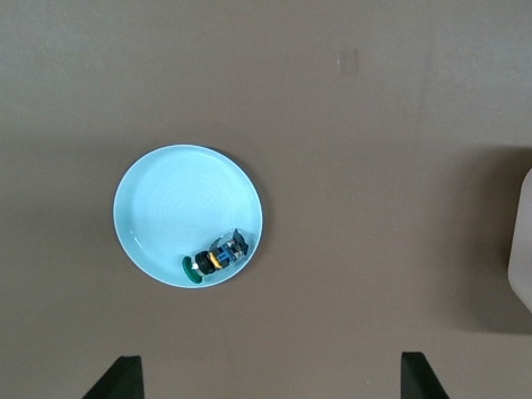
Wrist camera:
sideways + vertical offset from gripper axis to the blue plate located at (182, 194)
Shift it 14.2 cm left and 3.1 cm up.
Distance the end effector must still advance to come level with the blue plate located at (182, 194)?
About 39.2 cm, forward only.
